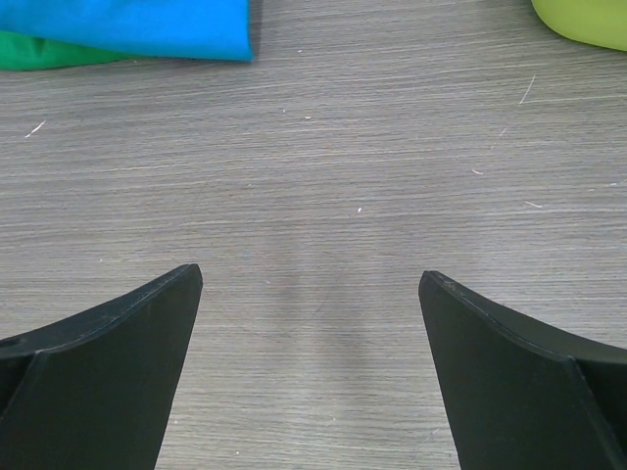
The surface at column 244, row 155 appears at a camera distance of thirteen inches.
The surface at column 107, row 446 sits three inches from the camera.
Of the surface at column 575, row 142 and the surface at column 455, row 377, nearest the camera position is the surface at column 455, row 377.
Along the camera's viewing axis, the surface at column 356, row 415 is eleven inches out.
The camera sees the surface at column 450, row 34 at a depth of thirteen inches.
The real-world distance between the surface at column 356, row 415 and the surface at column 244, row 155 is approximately nine inches.
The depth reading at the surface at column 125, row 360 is four inches.
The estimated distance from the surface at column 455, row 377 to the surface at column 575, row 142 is ten inches.
